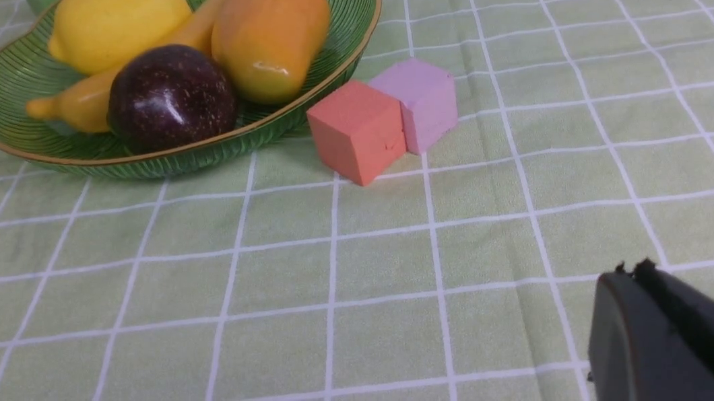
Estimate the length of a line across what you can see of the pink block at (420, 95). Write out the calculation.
True span ≈ 4.6 cm
Opposite edges: (400, 62), (443, 135)
Span in pixels = sqrt((443 - 400)^2 + (135 - 62)^2) = 85 px
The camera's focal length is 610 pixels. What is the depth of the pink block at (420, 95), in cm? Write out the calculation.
Distance = focal length * true span / span in pixels = 610 * 4.6 / 85 = 33.0 cm
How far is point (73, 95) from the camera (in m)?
0.353
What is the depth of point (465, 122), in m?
0.341
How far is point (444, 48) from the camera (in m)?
0.398
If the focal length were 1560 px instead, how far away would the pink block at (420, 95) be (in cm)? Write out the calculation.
Distance = focal length * true span / span in pixels = 1560 * 4.6 / 85 = 84.4 cm
